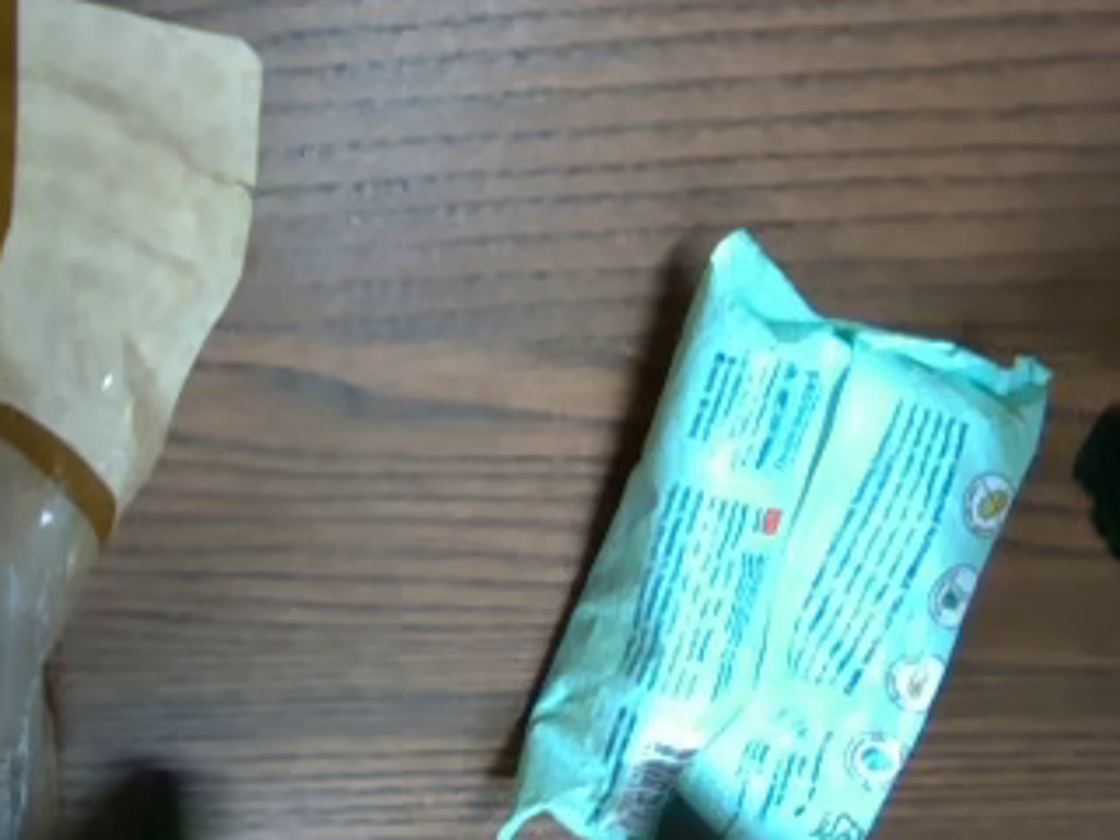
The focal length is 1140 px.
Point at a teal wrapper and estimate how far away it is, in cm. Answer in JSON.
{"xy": [817, 498], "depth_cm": 21.8}
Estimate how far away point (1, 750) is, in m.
0.189
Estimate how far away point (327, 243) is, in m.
0.218
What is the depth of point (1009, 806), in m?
0.270
